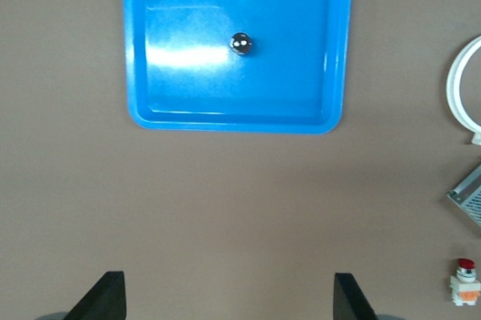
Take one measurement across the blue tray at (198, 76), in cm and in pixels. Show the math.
Actual size ≈ 33.2 cm
Opposite edges: (125, 36), (346, 42)
Size in pixels = sqrt((346 - 125)^2 + (42 - 36)^2) = 221 px
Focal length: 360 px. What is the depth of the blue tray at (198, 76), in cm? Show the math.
Depth = focal length * actual size / size in pixels = 360 * 33.2 / 221 = 54.1 cm
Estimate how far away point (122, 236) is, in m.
0.632
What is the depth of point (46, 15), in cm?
55.3
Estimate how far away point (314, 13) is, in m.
0.543
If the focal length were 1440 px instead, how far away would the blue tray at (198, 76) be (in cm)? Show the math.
Depth = focal length * actual size / size in pixels = 1440 * 33.2 / 221 = 216.3 cm
